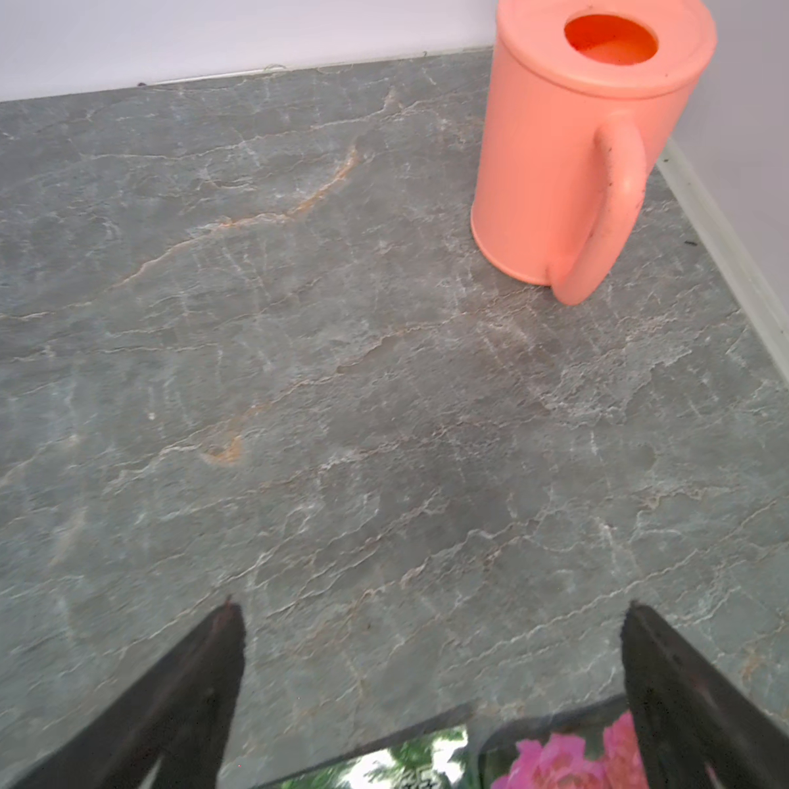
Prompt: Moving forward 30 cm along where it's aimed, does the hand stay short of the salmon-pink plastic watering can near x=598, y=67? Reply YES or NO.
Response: NO.

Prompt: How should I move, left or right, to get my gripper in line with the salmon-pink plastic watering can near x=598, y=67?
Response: Right.

